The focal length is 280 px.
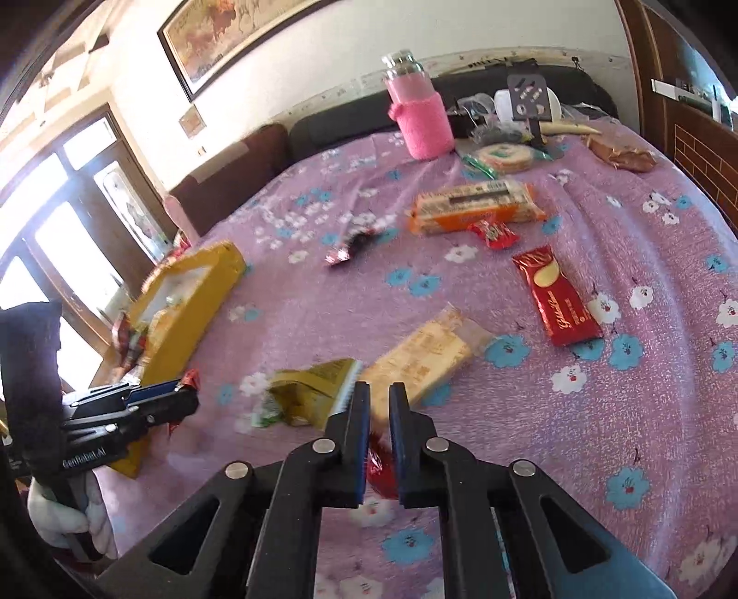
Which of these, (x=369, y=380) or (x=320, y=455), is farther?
(x=369, y=380)

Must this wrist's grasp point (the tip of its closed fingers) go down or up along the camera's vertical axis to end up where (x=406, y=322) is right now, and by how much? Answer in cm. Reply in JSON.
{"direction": "up", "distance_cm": 3.3}

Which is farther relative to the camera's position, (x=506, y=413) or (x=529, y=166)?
(x=529, y=166)

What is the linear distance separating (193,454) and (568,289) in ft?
0.96

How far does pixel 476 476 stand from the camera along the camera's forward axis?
0.200 ft

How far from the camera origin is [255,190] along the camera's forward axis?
149.3cm

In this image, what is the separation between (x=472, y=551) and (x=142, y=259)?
142.06 inches

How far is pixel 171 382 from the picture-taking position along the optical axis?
6.31 inches

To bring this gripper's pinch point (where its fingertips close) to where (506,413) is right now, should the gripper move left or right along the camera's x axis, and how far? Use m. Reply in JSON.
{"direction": "right", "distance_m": 0.065}

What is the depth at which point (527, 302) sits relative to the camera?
0.17 m

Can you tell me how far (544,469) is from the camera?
3.93 inches

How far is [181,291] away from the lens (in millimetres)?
378

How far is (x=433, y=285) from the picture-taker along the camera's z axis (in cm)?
20.8

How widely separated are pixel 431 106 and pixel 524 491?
17.69 inches

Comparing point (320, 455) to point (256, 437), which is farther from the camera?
point (256, 437)

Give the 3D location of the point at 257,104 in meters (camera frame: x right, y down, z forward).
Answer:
(-0.880, -1.560, 1.516)

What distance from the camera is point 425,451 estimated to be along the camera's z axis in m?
0.07

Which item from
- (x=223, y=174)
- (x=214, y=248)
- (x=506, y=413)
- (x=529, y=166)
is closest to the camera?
(x=506, y=413)

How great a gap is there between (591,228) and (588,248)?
29mm

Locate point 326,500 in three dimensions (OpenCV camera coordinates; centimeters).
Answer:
(-1.3, 4.8, 6.2)

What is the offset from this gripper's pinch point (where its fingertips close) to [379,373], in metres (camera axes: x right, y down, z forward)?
(0.000, -0.004, 0.031)

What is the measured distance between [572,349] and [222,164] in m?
1.73

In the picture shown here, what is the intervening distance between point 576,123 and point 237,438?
66.4 cm

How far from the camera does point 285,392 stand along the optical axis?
0.15 metres

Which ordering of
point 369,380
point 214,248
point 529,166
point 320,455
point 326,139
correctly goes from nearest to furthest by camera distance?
point 320,455 < point 369,380 < point 529,166 < point 214,248 < point 326,139

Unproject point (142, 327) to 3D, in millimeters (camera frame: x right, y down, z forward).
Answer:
(-331, 16, 301)

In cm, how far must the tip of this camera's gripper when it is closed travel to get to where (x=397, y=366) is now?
3.3
